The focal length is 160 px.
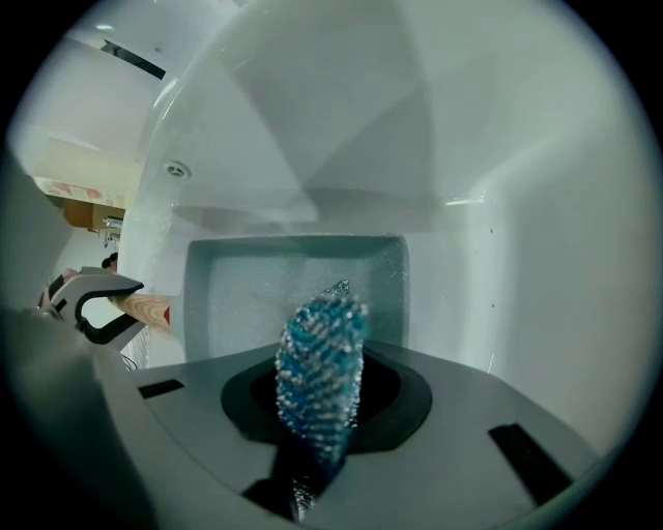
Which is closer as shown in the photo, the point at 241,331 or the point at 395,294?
the point at 395,294

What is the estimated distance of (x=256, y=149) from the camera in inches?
3.38

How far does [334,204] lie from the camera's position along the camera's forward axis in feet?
0.436

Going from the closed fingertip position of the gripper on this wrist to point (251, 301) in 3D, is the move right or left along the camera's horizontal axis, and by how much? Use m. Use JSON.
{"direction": "left", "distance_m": 0.072}

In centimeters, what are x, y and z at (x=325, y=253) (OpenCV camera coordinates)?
(-0.5, -0.8, 13.5)

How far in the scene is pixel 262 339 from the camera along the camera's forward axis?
0.444ft

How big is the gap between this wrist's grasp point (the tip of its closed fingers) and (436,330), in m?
0.085

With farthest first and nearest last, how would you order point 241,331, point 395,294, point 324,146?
point 241,331, point 395,294, point 324,146

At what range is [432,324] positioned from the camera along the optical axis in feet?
0.325

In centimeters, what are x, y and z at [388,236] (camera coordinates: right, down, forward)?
(3.9, -1.8, 10.2)

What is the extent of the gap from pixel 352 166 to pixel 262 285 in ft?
0.418

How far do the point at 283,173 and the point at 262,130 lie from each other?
1.48 inches

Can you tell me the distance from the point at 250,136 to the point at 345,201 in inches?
3.35

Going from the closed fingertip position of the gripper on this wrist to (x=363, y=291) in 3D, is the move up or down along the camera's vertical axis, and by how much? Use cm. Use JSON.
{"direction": "up", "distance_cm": 2.8}

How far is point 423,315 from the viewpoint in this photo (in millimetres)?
101

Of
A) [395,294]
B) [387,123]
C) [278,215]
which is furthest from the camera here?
[278,215]

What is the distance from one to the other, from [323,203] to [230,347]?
0.173m

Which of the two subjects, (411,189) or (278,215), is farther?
(278,215)

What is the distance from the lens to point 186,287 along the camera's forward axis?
11.8 cm

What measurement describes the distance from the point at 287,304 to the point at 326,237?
74mm

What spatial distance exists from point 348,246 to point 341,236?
0.051 ft

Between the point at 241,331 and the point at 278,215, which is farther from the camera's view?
the point at 278,215

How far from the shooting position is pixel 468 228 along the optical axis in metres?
0.090

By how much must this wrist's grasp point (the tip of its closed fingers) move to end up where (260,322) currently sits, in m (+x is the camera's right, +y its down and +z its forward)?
(-0.061, 0.005, 0.031)

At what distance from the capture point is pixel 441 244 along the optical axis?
10.0 cm

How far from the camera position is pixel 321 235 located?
107 millimetres

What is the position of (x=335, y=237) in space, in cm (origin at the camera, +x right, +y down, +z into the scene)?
(0.2, -1.8, 10.9)
